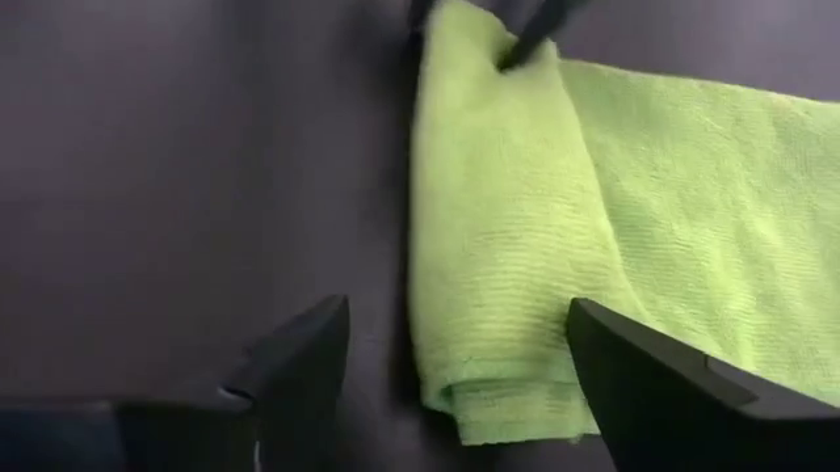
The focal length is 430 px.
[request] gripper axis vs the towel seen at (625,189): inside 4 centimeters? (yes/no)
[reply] No
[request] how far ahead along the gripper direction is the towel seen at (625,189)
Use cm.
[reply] 6.7 centimeters in the pointing direction.
